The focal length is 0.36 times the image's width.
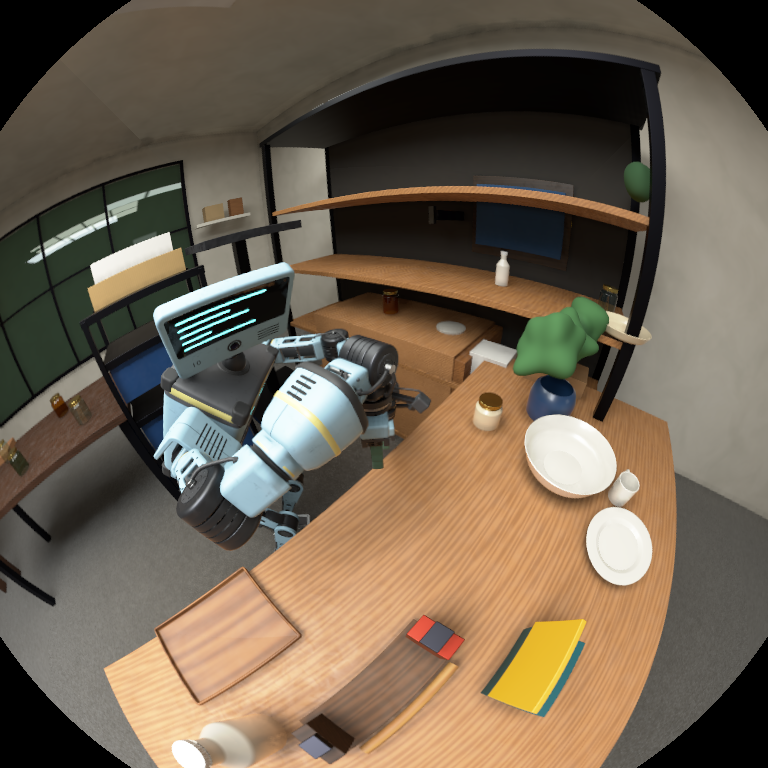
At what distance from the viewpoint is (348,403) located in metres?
0.331

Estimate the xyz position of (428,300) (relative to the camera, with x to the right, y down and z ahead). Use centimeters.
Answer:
(33.1, -62.1, 197.8)

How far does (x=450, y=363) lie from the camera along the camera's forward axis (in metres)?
1.373

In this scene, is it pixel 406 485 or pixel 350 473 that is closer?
pixel 406 485

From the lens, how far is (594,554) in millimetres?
486

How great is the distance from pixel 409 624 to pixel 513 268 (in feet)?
5.684

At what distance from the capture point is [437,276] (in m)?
1.409

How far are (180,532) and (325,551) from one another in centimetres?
144.2

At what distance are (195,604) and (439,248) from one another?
7.003 feet

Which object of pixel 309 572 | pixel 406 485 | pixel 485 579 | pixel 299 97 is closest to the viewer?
pixel 485 579

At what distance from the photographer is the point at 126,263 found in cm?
80.5

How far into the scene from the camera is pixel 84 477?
4.765 ft

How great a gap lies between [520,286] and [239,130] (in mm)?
4173

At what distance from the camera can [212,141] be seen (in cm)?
217.3

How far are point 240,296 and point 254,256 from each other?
3.868 meters

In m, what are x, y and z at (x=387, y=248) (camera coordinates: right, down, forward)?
(0.027, -1.052, 1.976)

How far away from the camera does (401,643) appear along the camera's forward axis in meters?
0.397

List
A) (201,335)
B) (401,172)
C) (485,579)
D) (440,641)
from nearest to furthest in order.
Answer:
(440,641)
(201,335)
(485,579)
(401,172)

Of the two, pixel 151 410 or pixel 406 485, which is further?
pixel 151 410

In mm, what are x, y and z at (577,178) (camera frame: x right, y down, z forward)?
(1010, -1072, 907)

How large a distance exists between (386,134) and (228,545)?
2318 millimetres

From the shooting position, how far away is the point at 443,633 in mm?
326
